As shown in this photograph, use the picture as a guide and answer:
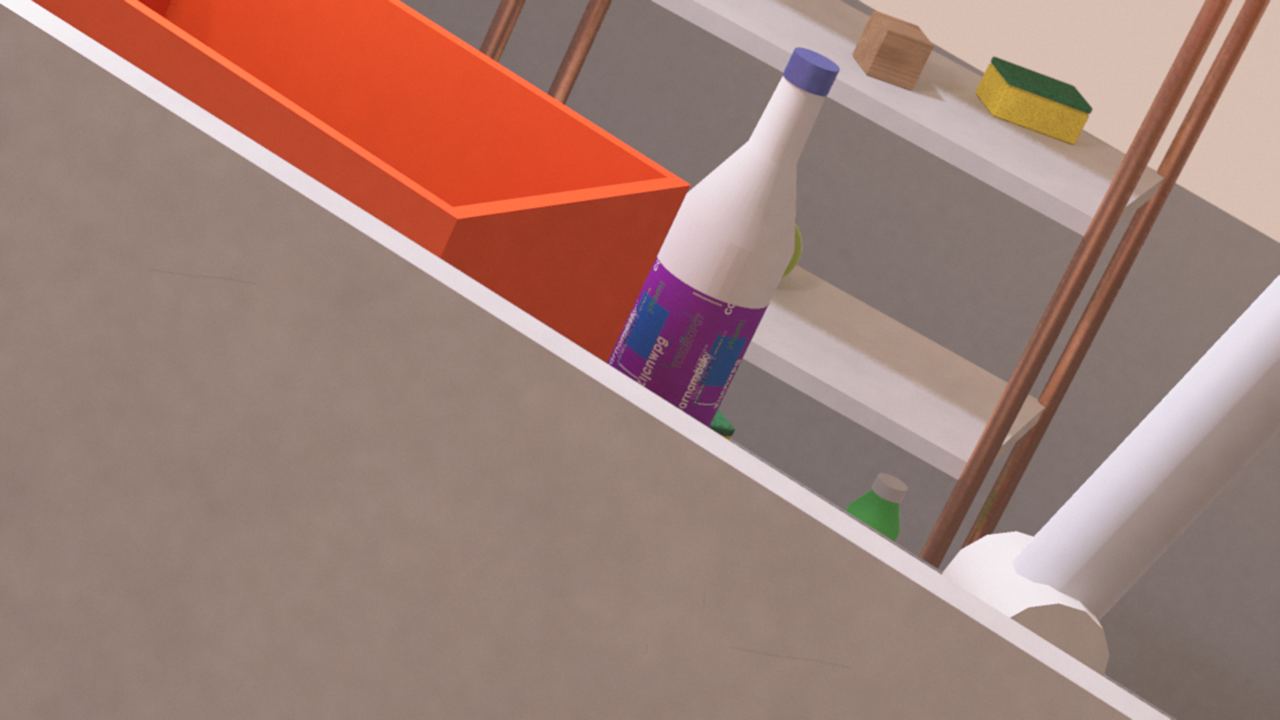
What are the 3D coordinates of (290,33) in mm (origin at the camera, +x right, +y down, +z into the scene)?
(-215, -201, 2267)

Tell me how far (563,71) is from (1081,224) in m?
0.61

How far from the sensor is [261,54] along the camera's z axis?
7.477 feet

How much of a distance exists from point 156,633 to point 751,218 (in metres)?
0.82

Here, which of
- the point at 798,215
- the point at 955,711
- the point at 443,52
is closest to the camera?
the point at 955,711

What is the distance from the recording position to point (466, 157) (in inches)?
87.23

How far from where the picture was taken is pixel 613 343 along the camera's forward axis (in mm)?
2189

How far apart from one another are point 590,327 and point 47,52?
74.7 cm

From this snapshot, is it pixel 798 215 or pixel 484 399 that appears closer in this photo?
pixel 484 399

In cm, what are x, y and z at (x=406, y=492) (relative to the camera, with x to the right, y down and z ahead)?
(-8.8, 5.0, 139.3)

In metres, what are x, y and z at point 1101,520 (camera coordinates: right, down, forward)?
(0.251, 0.087, 2.008)

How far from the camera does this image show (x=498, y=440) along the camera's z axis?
4.501 ft

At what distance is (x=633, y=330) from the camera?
7.371 feet

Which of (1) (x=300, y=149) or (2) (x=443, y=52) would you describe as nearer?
(1) (x=300, y=149)

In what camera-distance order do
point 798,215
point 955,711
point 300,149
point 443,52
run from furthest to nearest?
point 798,215 > point 443,52 > point 300,149 > point 955,711

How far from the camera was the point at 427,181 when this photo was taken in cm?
223.1

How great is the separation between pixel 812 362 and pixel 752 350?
2.20 inches

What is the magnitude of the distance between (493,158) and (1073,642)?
46.7cm

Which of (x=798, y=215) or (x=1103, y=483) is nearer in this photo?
(x=1103, y=483)

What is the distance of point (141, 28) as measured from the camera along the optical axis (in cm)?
201.4

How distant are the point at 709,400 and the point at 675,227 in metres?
0.11

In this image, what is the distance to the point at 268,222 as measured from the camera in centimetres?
140.3

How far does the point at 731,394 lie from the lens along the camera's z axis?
4561mm
